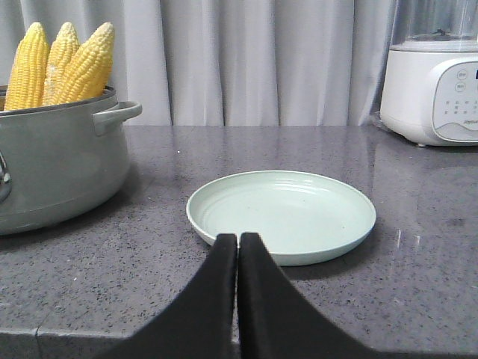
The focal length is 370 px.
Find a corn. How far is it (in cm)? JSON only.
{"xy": [65, 46], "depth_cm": 49.3}
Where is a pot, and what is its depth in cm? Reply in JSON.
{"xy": [65, 160], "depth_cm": 37.9}
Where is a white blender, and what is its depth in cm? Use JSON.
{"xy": [429, 106], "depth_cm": 61.7}
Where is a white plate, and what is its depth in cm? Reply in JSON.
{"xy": [309, 217], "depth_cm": 41.1}
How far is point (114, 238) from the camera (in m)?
0.393
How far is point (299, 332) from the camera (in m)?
0.067
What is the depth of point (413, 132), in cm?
66.1
